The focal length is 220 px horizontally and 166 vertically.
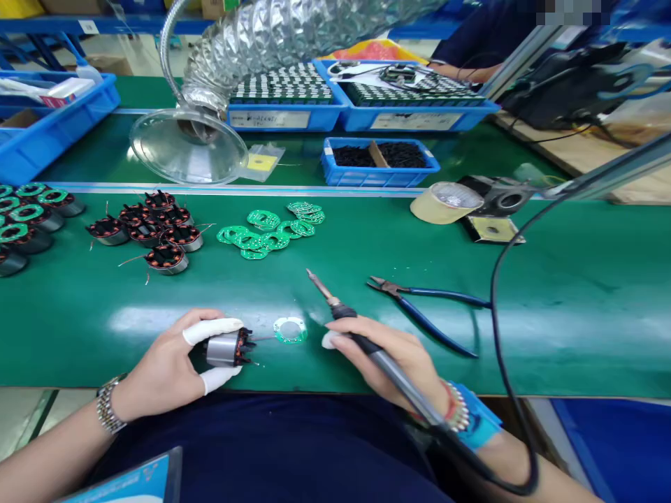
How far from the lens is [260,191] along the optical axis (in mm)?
407

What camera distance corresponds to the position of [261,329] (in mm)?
260

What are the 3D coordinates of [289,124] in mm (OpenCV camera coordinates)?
(-113, -426, 548)

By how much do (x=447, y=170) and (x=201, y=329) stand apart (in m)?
1.037

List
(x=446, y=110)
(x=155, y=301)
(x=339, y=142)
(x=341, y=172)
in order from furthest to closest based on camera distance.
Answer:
(x=446, y=110) > (x=339, y=142) > (x=341, y=172) > (x=155, y=301)

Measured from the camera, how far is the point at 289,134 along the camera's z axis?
23.66 inches

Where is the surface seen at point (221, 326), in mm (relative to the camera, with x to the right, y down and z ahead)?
(-103, 94, 184)

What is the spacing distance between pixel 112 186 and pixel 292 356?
0.494 m

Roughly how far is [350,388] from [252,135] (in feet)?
2.352

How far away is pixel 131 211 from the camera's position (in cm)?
26.4

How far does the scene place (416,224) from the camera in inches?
18.34

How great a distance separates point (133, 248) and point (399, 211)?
1.553 ft

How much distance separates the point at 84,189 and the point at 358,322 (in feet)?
1.756

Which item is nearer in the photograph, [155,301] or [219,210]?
[155,301]

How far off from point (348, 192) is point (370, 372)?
39.4cm

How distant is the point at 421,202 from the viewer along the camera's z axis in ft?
1.511

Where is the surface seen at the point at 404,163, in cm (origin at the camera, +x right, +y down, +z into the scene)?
(12.2, -22.6, 49.5)

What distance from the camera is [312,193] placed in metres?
0.445

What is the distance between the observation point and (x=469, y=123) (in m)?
0.718

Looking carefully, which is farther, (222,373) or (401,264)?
(401,264)

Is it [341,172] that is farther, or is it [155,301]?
[341,172]

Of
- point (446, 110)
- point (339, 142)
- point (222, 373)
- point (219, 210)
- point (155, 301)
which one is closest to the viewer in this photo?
point (222, 373)

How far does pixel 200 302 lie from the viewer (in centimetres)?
25.5
